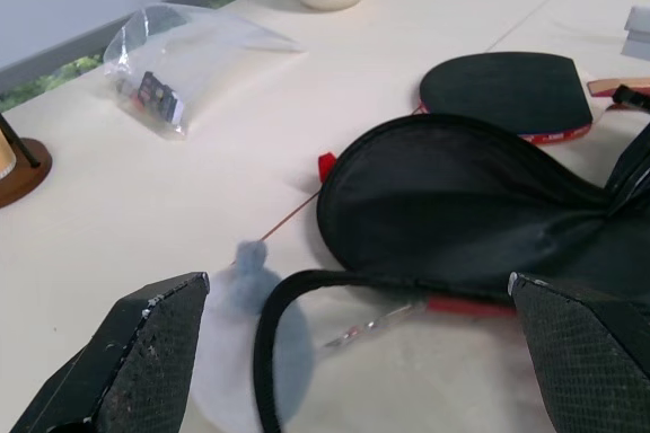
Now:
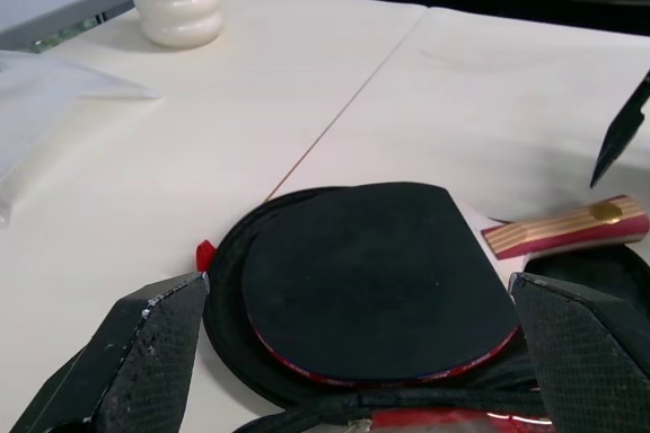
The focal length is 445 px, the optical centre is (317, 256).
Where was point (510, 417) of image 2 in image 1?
hidden
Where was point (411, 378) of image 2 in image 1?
[467, 278]
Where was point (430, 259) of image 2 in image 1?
[507, 199]
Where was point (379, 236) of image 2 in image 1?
[468, 176]
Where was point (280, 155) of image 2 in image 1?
[398, 106]
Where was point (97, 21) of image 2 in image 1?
out of view
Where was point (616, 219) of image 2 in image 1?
out of view
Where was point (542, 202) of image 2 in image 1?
hidden
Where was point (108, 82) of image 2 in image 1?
[266, 36]
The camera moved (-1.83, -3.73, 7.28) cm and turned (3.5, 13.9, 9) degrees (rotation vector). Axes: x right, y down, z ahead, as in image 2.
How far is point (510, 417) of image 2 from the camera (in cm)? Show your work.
In image 1: hidden, so can't triangulate
Depth ≈ 19.1 cm
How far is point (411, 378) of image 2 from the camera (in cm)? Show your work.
In image 1: (467, 278)
Lens distortion: small
Without the rotation = (467, 278) rotated by (-3.5, -13.9, -9) degrees = (358, 289)
Shift in y = 289 − 378 = -89 px
Pixels from centre = 289 − 256 = 33 px
Depth = (focal length × move down − pixels from centre × move ahead) / shift = (445 × (-3.73) − 33 × 7.28) / (-89) = (-1659.85 − 240.24) / (-89) = -1900.09 / (-89) = 21.3 cm
